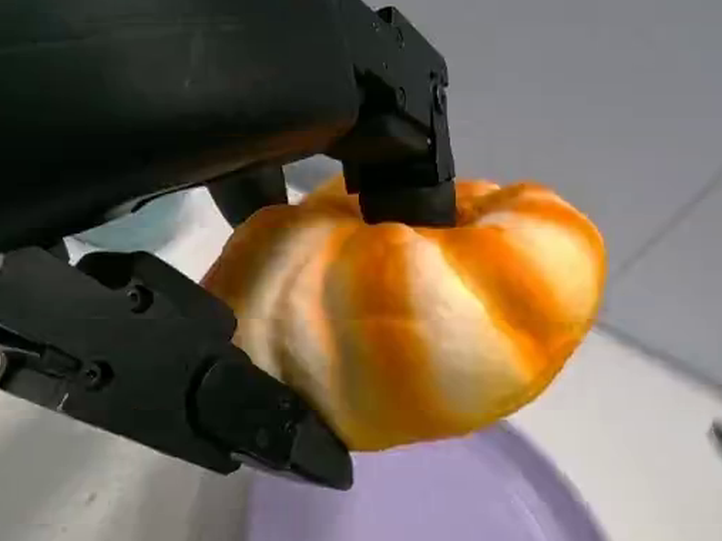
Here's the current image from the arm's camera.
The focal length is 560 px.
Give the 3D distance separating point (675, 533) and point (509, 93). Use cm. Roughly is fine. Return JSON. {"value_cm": 31}
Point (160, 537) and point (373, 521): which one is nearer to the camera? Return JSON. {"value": "point (160, 537)"}
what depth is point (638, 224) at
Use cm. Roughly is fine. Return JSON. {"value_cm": 44}
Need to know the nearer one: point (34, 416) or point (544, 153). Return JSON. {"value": "point (34, 416)"}
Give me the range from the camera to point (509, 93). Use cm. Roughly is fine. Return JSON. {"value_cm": 40}
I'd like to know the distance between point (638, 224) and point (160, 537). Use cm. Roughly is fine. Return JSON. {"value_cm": 40}
